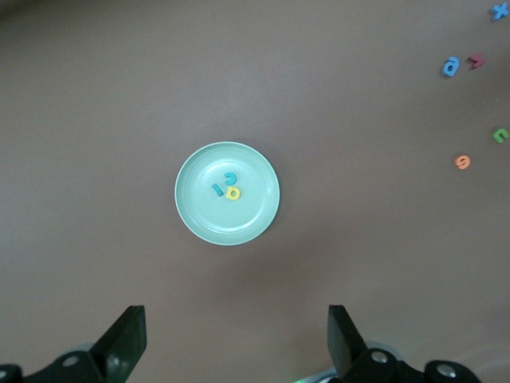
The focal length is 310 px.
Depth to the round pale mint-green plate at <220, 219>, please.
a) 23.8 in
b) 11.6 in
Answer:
a
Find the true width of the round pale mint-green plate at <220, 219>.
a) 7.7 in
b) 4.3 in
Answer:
a
